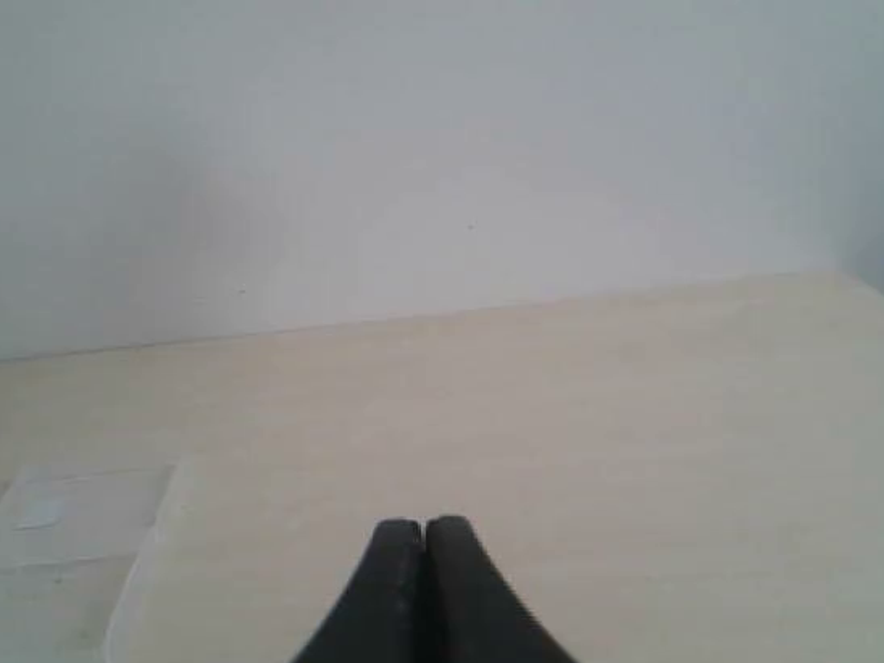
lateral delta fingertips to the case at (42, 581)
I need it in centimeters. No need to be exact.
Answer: Left 21 centimeters.
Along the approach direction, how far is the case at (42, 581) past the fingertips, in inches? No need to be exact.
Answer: 11 inches.
